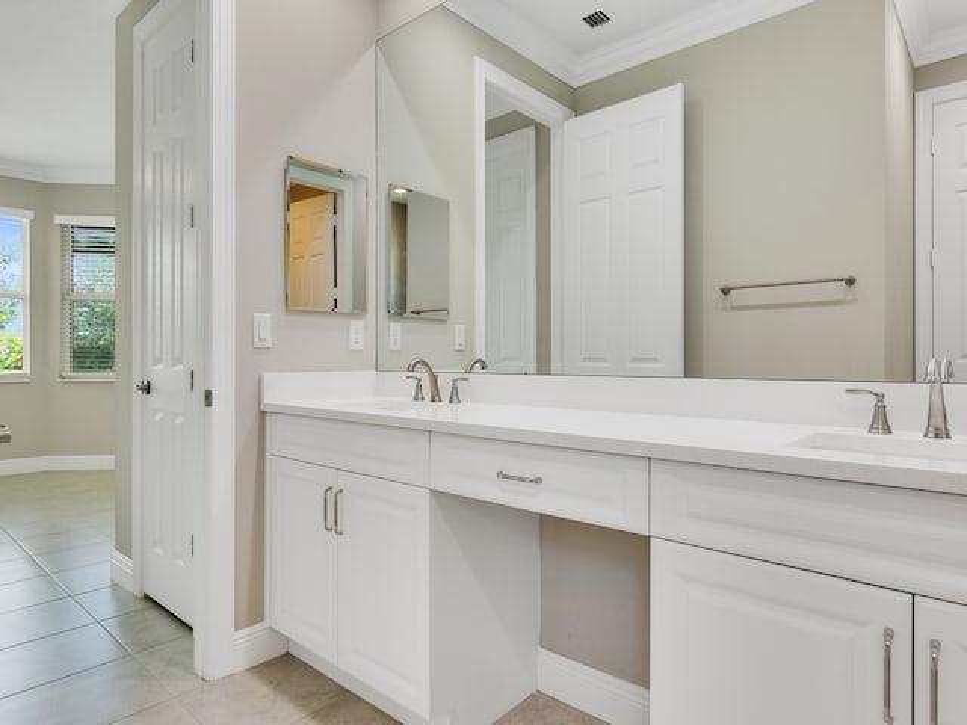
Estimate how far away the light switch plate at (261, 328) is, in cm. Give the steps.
Opposite edges: (262, 312), (262, 348)
Actual size ≈ 12.4 cm
Size in the image = 348 - 312 = 36 px
Focal length ≈ 600 px
Distance from the camera = focal length × actual size / size in the image = 600 × 12.4 / 36 = 206.7 cm
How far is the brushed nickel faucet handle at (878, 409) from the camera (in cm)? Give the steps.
Opposite edges: (862, 388), (889, 435)
Actual size ≈ 11.6 cm
Size in the image = √((889 - 862)² + (435 - 388)²) = 54 px
Distance from the camera = focal length × actual size / size in the image = 600 × 11.6 / 54 = 128.9 cm
